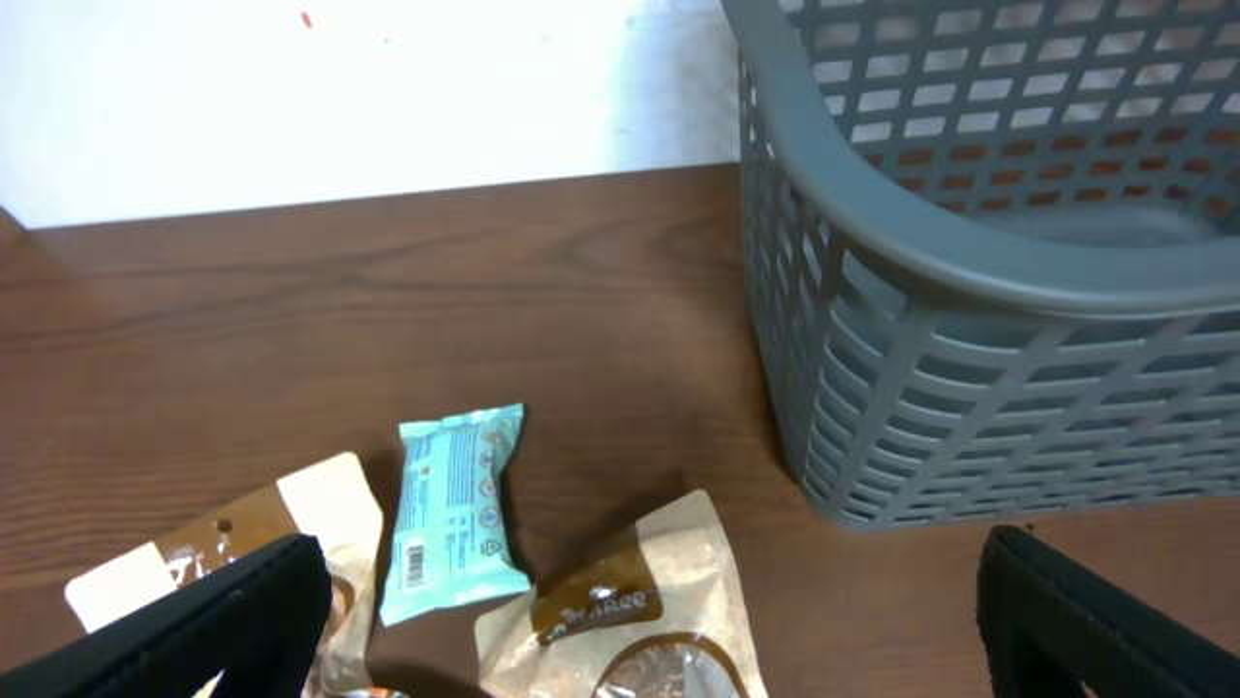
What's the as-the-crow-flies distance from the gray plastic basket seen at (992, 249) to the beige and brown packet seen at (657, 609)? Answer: approx. 25.1cm
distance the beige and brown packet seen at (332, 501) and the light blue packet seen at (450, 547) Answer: approx. 7.2cm
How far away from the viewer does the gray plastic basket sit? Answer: approx. 14.0cm
